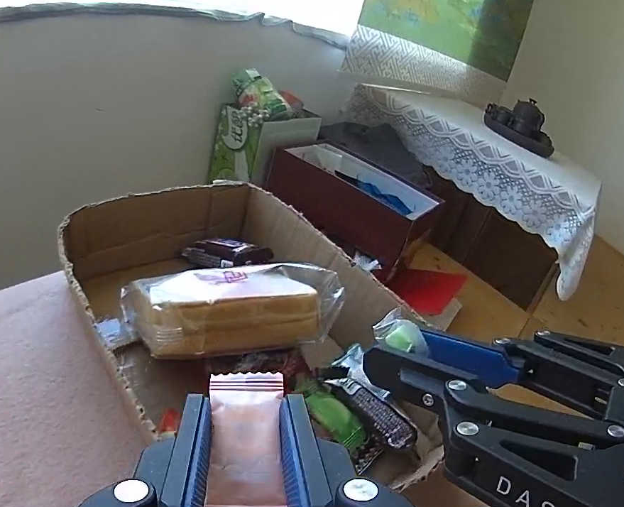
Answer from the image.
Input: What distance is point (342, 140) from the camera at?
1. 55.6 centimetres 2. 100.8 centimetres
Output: 2
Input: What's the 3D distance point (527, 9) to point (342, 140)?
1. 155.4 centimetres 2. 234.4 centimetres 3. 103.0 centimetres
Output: 1
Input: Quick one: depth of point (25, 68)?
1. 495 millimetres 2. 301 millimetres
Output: 1
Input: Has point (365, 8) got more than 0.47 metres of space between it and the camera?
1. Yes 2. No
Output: 1
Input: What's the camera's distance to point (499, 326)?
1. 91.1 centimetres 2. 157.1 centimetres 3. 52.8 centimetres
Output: 1
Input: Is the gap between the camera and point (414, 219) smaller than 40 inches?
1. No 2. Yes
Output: 2
